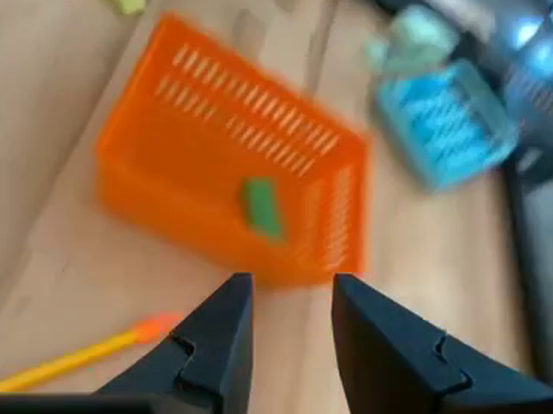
(1) Do the jaws appear to the left of the yellow pencil @ x=151, y=328? Return JSON.
Solution: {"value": false}
(2) Considering only the image's vertical axis, to reach the green eraser block @ x=263, y=214, which way does the yellow pencil @ x=151, y=328 need to move? Return JSON.
Solution: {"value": "up"}
(3) With respect to the yellow pencil @ x=151, y=328, is the green eraser block @ x=263, y=214 on the right or the left as seen in the photo? Return JSON.
Solution: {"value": "right"}
